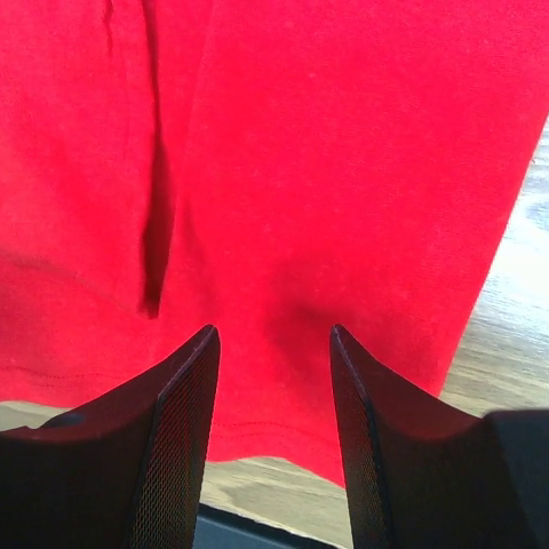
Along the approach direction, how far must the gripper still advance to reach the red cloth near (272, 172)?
49 mm
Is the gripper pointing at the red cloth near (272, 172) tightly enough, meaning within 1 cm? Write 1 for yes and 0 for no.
0
